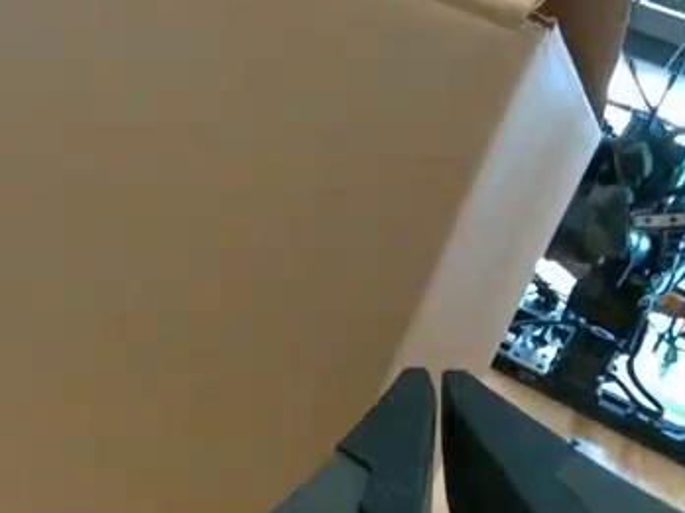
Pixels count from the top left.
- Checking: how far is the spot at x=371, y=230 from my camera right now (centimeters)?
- 16.7 cm.
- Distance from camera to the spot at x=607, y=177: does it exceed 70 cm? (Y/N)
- N.
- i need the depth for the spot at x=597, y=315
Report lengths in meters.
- 0.707 m.
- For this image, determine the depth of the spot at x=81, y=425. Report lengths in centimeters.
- 21.4 cm.
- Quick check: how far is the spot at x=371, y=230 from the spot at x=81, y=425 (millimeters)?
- 122 mm.
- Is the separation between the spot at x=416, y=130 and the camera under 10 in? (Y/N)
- Y.
